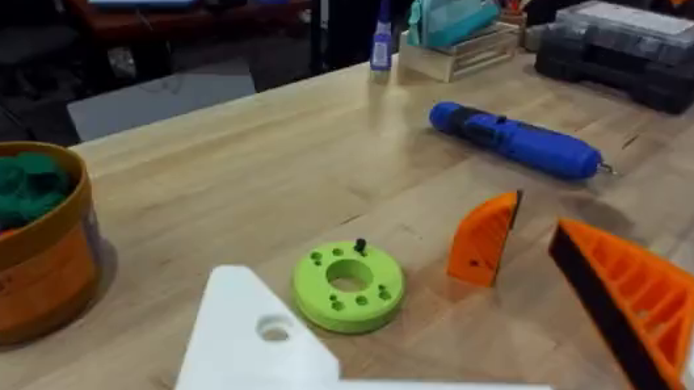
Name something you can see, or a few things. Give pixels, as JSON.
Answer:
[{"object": "bare white holder", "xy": [263, 355]}]

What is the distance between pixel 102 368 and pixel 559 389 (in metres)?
0.32

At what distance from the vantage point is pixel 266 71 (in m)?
2.88

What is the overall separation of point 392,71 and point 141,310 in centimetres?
58.9

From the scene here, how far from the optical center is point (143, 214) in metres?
0.47

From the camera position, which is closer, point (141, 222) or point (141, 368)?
point (141, 368)

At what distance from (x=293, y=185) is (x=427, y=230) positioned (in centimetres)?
15.4

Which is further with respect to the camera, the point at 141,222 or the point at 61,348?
the point at 141,222

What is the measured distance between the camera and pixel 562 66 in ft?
2.60

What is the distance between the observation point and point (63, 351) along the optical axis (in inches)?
13.11

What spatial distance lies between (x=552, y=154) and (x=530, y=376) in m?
0.28

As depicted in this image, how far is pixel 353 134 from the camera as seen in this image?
0.63 m

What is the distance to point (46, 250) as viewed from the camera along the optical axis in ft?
1.02

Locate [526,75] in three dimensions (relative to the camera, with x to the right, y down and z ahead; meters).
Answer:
(0.304, -0.201, 0.826)

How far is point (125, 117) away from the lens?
1.39 meters

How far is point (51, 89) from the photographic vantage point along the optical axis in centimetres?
286.9

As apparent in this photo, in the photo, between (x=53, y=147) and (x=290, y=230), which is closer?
(x=53, y=147)

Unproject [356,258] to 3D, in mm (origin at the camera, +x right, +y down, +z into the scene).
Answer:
(8, 53, 399)
